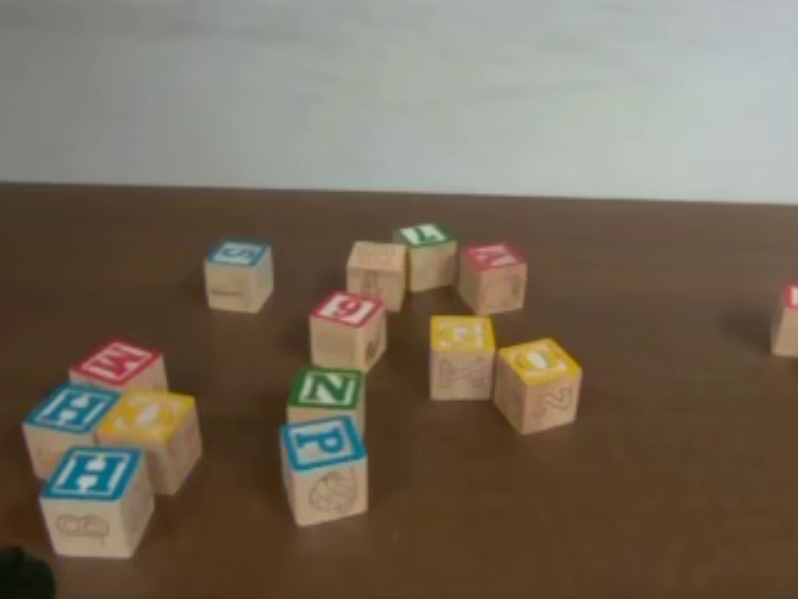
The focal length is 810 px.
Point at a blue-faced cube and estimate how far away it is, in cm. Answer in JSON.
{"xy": [95, 500], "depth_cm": 29.3}
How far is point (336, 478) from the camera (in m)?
0.32
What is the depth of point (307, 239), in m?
0.55
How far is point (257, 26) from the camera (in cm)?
56.0
